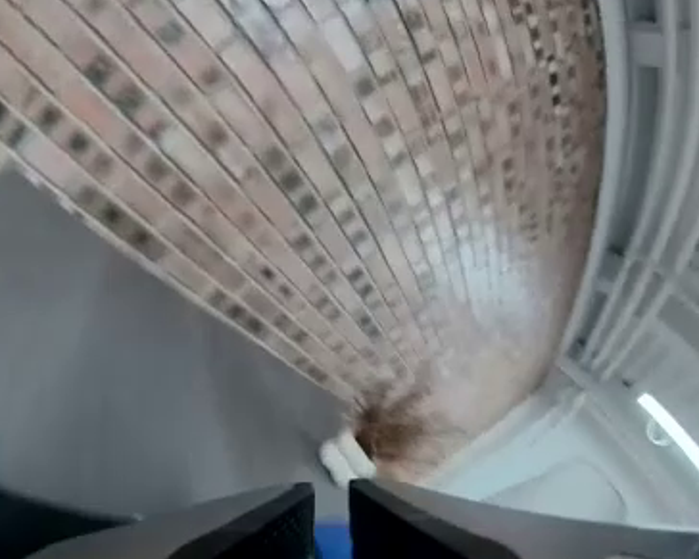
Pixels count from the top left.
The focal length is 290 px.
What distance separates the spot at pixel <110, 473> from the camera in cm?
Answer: 14.4 centimeters.
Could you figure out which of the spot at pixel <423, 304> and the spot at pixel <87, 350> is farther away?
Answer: The spot at pixel <423, 304>.
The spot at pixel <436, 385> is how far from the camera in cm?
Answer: 147.5 centimeters.
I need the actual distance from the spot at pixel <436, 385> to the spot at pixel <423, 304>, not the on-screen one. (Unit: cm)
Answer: 68.8 centimeters.
